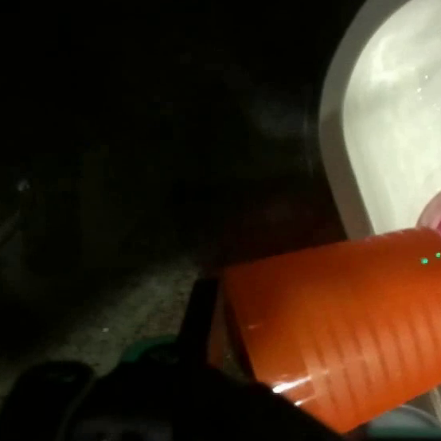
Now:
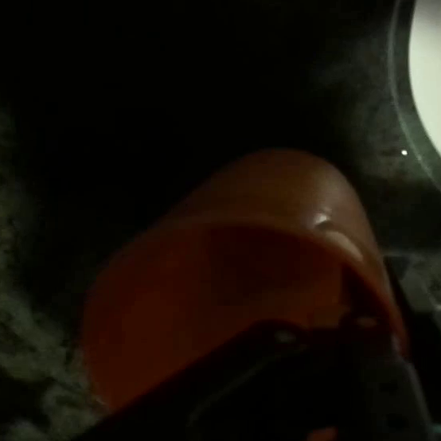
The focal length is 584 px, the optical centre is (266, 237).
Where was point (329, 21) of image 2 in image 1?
[275, 19]
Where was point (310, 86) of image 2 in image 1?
[240, 68]
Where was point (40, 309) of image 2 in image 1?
out of view
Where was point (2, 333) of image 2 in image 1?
out of view
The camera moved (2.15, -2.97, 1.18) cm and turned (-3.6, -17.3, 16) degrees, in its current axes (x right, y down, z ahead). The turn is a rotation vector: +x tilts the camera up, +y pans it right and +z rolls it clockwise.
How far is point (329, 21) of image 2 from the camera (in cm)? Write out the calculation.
In image 1: (275, 19)
Lens distortion: small
Corrected for the turn = (275, 19) rotated by (3.6, 17.3, -16) degrees = (386, -51)
Parallax in y = -51 - 21 = -72 px
Pixels from centre = -51 - 237 = -288 px
Depth = (focal length × move down - pixels from centre × move ahead) / parallax = (584 × (-2.97) - (-288) × 1.18) / (-72) = (-1734.48 - (-339.84)) / (-72) = -1394.64 / (-72) = 19.4 cm
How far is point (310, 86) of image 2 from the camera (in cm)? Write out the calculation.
In image 1: (240, 68)
Lens distortion: small
Corrected for the turn = (240, 68) rotated by (3.6, 17.3, -16) degrees = (365, 13)
Parallax in y = 13 - 86 = -73 px
Pixels from centre = 13 - 237 = -224 px
Depth = (focal length × move down - pixels from centre × move ahead) / parallax = (584 × (-2.97) - (-224) × 1.18) / (-73) = (-1734.48 - (-264.32)) / (-73) = -1470.16 / (-73) = 20.1 cm
